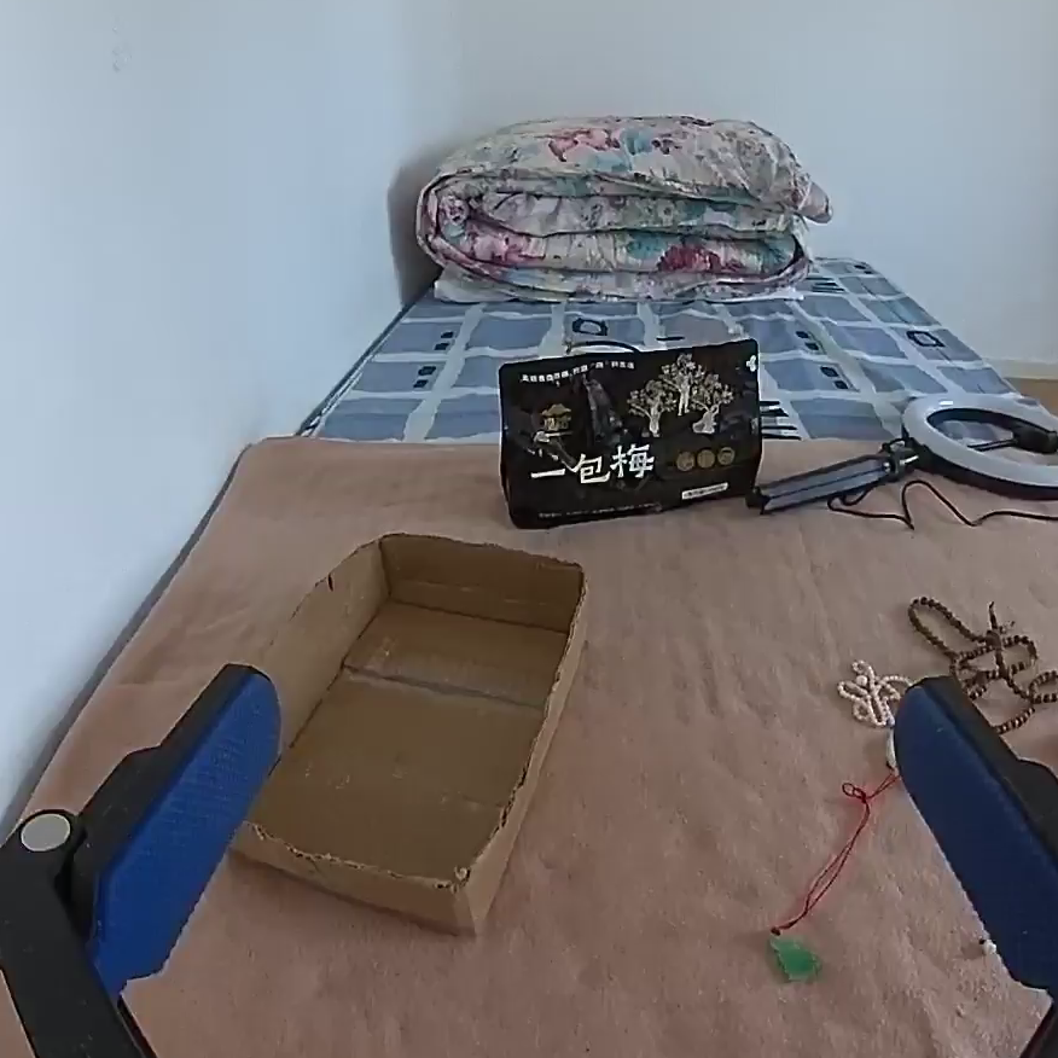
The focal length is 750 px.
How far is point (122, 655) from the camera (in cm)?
48.4
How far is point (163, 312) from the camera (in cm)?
58.8
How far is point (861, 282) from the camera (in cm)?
155.6
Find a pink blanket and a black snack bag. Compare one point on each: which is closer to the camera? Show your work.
Pink blanket: pixel (620, 1030), depth ~ 27.2 cm
Black snack bag: pixel (599, 430), depth ~ 64.9 cm
Depths: 27.2 < 64.9
Closer to the camera: pink blanket
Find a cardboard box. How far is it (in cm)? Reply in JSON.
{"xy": [425, 670], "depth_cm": 48.8}
